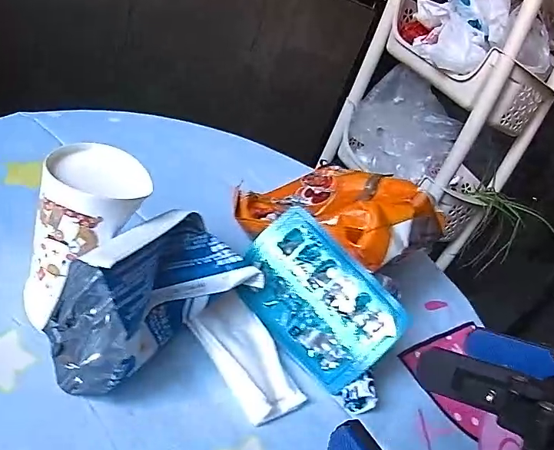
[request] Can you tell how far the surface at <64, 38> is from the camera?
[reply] 89 centimetres
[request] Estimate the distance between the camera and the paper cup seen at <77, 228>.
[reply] 20 centimetres
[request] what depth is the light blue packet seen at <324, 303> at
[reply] 27 centimetres
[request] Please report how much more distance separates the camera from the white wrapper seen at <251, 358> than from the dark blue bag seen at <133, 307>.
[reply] 7 centimetres
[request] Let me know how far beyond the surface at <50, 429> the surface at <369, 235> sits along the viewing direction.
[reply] 9 centimetres
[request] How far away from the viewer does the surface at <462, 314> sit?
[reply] 41 centimetres
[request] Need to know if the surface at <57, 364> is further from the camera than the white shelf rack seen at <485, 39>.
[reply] no
